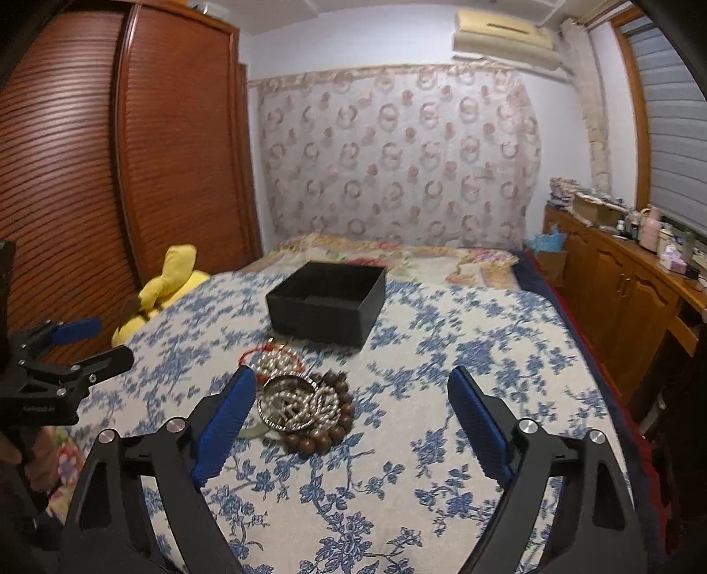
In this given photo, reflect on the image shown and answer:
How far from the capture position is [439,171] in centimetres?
187.9

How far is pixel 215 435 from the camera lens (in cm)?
7.0

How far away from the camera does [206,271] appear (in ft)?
3.697

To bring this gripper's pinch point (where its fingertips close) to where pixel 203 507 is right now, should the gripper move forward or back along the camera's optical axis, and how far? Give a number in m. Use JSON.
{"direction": "back", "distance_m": 0.089}

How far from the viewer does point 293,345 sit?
33.6 centimetres

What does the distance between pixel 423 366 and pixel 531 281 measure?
1066 mm

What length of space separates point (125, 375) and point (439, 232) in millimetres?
2194

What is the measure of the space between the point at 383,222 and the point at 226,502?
2.197 m

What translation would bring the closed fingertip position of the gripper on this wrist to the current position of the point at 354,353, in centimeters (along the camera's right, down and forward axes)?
(0.2, 2.9, 18.9)

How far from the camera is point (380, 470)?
0.604ft

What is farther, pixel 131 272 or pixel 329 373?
pixel 131 272

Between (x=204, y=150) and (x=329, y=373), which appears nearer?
(x=329, y=373)

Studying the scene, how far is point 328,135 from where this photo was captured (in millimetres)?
1925

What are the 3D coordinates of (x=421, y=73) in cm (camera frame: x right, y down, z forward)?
(54.0, -173.8, 152.1)

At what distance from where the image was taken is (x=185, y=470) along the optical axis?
49 mm

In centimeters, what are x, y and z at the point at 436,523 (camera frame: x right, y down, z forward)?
(6.0, 16.0, 13.7)

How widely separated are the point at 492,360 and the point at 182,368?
387mm

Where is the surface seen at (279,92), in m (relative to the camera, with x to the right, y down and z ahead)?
(-0.626, -1.779, 1.794)

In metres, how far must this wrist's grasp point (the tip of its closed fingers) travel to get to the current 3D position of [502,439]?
0.079

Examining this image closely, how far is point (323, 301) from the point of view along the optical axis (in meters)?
0.435

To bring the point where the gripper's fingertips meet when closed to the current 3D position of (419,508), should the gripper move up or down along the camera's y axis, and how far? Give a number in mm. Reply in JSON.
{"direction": "down", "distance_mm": 117}

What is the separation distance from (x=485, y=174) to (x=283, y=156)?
167.0 cm

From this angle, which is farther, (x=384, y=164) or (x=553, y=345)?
(x=384, y=164)

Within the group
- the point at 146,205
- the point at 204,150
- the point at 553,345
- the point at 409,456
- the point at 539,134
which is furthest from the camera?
the point at 539,134

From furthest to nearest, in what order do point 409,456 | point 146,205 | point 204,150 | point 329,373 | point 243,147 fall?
1. point 243,147
2. point 204,150
3. point 146,205
4. point 329,373
5. point 409,456

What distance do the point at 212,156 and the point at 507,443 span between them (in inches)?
55.32

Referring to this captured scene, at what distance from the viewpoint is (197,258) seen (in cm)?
106.3
